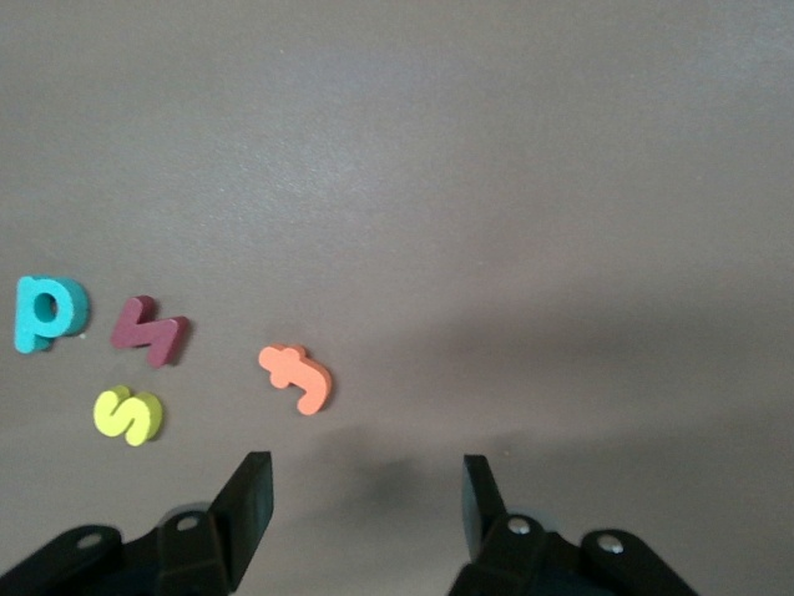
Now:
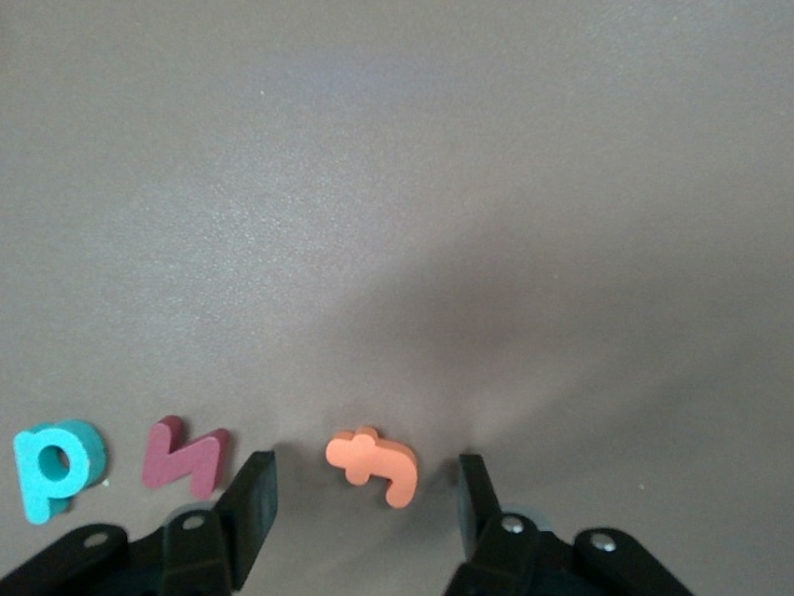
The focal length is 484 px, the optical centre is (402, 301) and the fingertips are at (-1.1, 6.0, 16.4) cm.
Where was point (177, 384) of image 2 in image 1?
[157, 272]
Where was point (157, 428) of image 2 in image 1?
[132, 301]
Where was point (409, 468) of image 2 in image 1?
[322, 386]
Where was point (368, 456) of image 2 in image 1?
[292, 367]
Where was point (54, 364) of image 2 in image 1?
[63, 230]
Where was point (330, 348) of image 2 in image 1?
[287, 276]
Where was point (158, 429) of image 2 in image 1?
[133, 302]
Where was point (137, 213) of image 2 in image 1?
[158, 125]
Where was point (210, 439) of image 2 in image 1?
[171, 321]
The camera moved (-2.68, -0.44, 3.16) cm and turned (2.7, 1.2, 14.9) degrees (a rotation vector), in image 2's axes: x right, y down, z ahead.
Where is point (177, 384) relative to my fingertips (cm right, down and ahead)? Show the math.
Same point in image 1: (157, 272)
Lens distortion: small
Corrected for the turn = (157, 272) rotated by (-2.7, -1.2, -14.9) degrees = (148, 360)
Disparity in x = 148 − 177 = -29 px
Pixels from centre = 148 − 402 = -254 px
Depth = (focal length × move right − pixels from centre × move ahead) ÷ disparity = (484 × (-2.68) − (-254) × 3.16) ÷ (-29) = (-1297.12 − (-802.64)) ÷ (-29) = -494.48 ÷ (-29) = 17.1 cm
Right of the camera = (x − centre x) × depth ÷ focal length = (177 − 402) × 17.1 ÷ 484 = -7.9 cm
Down from the camera = (y − centre y) × depth ÷ focal length = (384 − 301) × 17.1 ÷ 484 = 2.9 cm
Offset = (right, down, depth) − fingertips = (-7.9, 2.9, 17.1) − (-1.1, 6.0, 16.4) = (-6.8, -3.1, 0.7) cm
Between the fingers? no
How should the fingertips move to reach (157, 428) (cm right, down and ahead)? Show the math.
Same point in image 1: (132, 301)
Lens distortion: small
Corrected for the turn = (132, 301) rotated by (-2.7, -1.2, -14.9) degrees = (130, 396)
Disparity in y = 396 − 428 = -32 px
Pixels from centre = 396 − 301 = 95 px
Depth = (focal length × move down − pixels from centre × move ahead) ÷ disparity = (484 × (-0.44) − 95 × 3.16) ÷ (-32) = (-212.96 − 300.2) ÷ (-32) = -513.16 ÷ (-32) = 16.0 cm
Right of the camera = (x − centre x) × depth ÷ focal length = (157 − 402) × 16.0 ÷ 484 = -8.1 cm
Down from the camera = (y − centre y) × depth ÷ focal length = (428 − 301) × 16.0 ÷ 484 = 4.2 cm
Offset = (right, down, depth) − fingertips = (-8.1, 4.2, 16.0) − (-1.1, 6.0, 16.4) = (-7.0, -1.8, -0.4) cm
Between the fingers? no
